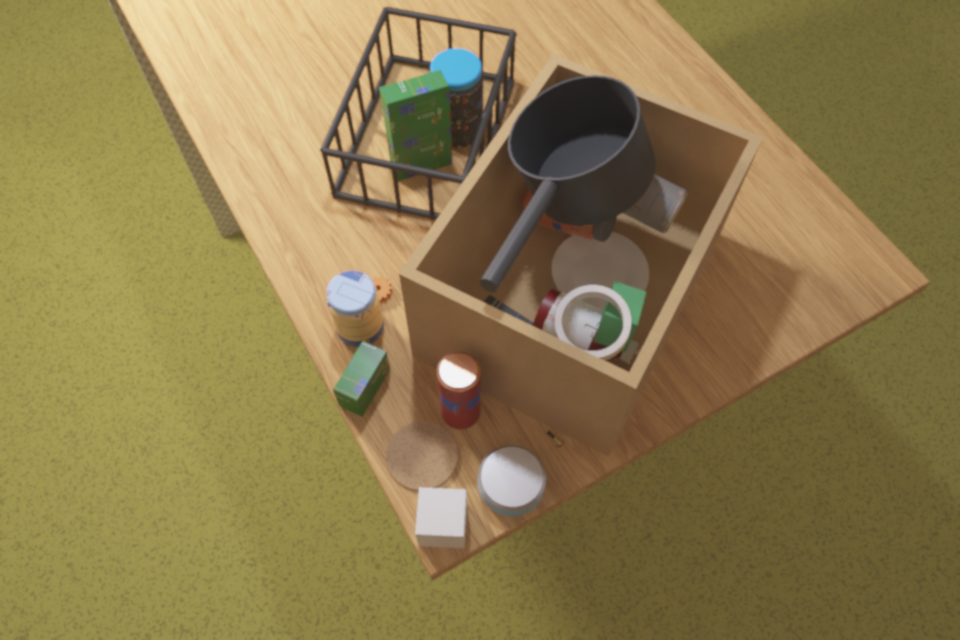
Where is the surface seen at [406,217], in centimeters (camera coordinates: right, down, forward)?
(-11.2, -15.6, 128.3)

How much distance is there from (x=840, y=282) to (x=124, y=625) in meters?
1.67

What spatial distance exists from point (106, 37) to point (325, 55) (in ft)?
5.64

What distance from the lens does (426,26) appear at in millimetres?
1477

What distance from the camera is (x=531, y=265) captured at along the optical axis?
1238 millimetres

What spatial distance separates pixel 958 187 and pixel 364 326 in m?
2.12

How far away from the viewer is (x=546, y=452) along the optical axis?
1.10 meters

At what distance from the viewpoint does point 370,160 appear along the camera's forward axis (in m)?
1.19

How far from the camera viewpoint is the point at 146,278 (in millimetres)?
2336

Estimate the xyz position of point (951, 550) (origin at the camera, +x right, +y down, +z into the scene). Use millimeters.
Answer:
(1109, 542, 1980)

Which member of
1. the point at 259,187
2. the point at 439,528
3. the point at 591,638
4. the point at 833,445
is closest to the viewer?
the point at 439,528

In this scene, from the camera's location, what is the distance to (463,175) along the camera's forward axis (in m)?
1.18

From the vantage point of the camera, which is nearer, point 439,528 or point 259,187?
point 439,528

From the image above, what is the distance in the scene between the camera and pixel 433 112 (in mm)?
1213

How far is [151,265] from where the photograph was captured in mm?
2357

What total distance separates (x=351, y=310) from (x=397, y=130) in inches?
11.61

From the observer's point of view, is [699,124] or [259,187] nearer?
[699,124]
